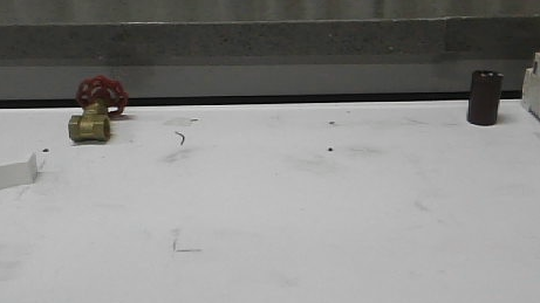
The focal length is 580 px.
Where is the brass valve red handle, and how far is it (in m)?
(98, 94), 0.600 m
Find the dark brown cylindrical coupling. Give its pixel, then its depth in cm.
(484, 98), 57.8 cm
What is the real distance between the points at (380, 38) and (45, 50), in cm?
36.5
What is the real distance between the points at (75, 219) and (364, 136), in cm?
28.0
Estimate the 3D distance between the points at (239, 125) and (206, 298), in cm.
27.7
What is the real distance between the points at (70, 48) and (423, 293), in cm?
46.6
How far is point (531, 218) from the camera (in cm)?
43.4
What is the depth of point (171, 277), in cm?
37.5
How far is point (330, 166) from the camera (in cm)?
51.7
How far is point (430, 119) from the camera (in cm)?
60.9
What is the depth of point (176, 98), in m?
0.665
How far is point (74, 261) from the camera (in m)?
0.394
